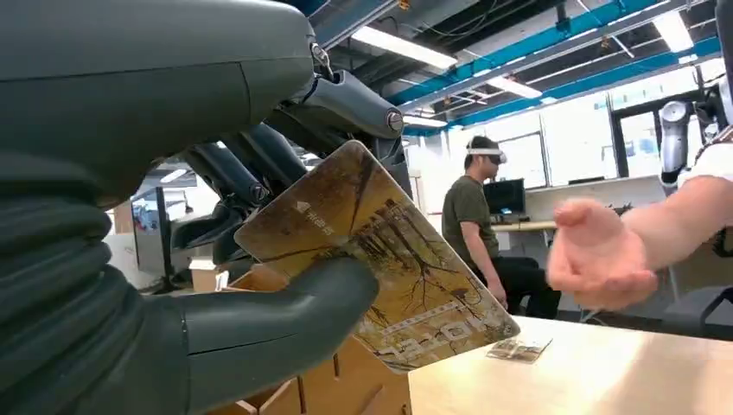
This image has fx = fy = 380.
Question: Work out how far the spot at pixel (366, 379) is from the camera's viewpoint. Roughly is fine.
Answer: about 22 cm

